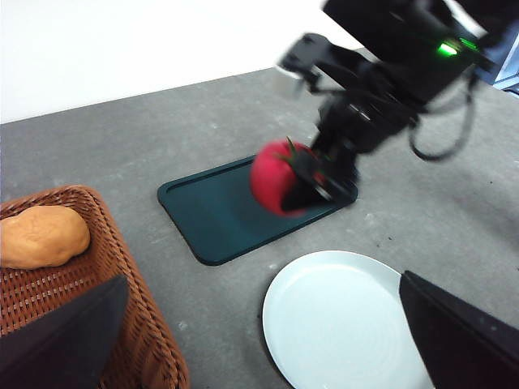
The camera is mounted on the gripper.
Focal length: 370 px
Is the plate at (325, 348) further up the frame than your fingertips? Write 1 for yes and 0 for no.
0
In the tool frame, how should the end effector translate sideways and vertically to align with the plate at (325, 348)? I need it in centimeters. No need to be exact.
right by 6 cm / down by 21 cm
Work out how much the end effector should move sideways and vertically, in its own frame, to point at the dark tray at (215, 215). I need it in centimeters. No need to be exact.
left by 7 cm / down by 13 cm
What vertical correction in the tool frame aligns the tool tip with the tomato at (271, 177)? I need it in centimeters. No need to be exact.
down by 5 cm
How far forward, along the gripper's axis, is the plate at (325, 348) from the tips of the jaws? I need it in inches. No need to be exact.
8 in
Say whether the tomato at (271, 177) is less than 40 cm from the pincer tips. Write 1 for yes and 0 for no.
1
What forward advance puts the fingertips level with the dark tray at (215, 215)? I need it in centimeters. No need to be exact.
36 cm
